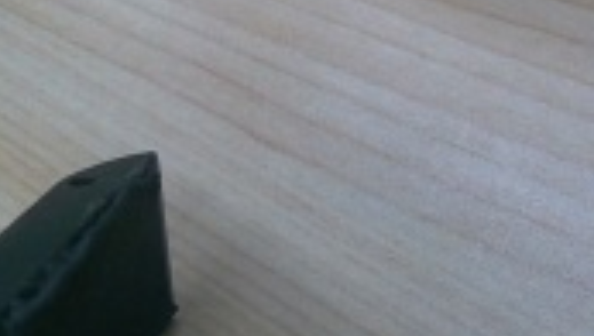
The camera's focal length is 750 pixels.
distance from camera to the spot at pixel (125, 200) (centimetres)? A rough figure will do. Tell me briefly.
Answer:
8 cm.
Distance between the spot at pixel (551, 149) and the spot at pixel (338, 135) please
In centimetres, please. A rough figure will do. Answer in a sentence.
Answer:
That's roughly 3 cm.
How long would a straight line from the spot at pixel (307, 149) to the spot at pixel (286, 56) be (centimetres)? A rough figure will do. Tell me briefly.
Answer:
Just about 2 cm.
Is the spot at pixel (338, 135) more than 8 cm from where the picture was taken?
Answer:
Yep
